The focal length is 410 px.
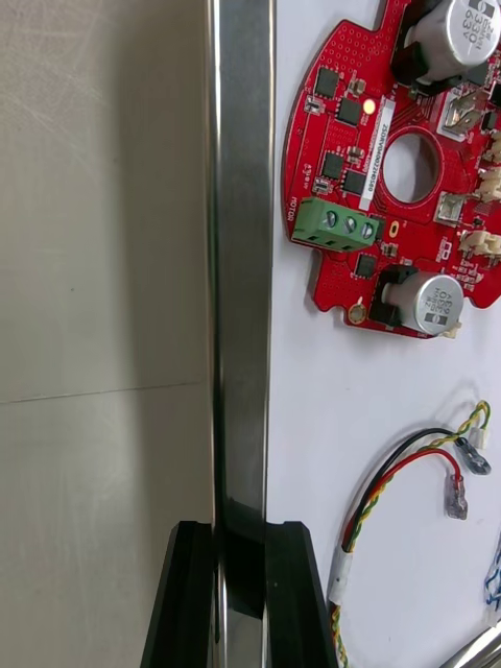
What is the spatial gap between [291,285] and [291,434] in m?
0.06

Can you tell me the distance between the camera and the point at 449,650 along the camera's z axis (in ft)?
0.79

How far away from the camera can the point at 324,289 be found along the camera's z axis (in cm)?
13.6

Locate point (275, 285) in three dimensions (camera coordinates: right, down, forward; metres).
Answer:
(0.011, -0.015, 0.133)

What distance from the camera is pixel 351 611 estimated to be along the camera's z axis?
0.641 feet

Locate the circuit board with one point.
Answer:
(356, 157)

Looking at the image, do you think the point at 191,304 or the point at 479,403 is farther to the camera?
the point at 479,403

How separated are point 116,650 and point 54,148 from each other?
0.561 feet

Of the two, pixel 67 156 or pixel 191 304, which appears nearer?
pixel 67 156

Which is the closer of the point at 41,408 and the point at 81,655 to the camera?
the point at 41,408

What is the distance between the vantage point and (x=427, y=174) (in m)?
0.14

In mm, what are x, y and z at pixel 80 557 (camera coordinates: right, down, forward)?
(-53, 74, 134)

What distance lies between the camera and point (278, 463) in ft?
0.50

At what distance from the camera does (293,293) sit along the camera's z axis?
0.14m

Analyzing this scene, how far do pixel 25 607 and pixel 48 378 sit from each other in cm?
7.9

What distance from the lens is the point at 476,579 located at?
231mm

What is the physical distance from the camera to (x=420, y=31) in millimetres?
117

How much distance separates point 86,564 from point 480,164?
19.1cm
